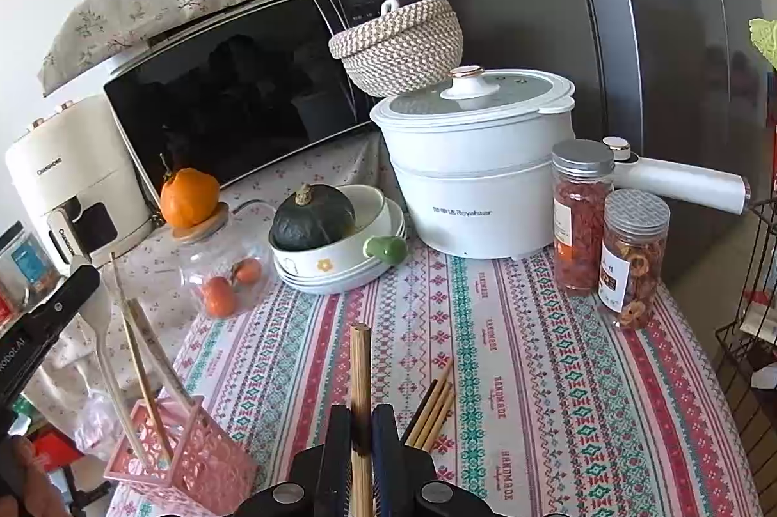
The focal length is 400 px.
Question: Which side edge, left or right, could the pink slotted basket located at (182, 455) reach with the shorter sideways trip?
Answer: Left.

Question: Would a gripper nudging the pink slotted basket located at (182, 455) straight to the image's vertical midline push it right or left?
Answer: Right.

